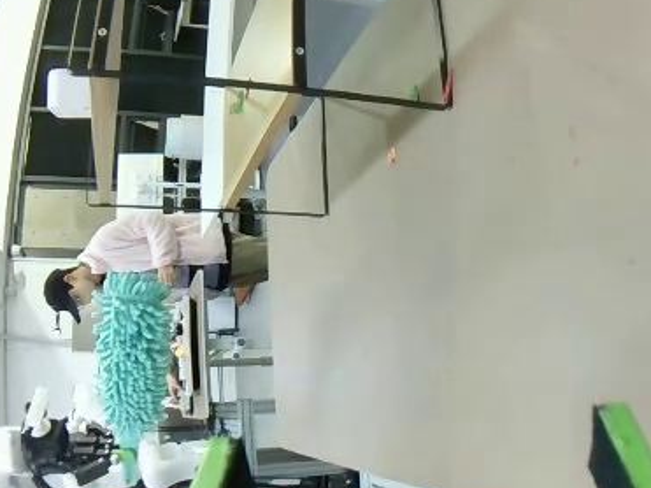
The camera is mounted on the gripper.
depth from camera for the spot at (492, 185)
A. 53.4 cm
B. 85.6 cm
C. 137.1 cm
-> A
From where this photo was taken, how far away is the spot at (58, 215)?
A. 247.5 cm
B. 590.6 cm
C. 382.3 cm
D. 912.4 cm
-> B
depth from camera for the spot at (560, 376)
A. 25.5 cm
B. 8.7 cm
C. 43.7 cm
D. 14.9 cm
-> C
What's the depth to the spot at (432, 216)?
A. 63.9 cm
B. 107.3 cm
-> A
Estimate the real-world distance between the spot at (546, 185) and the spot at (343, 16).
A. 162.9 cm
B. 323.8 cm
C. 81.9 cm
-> A
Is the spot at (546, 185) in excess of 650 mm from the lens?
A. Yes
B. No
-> B
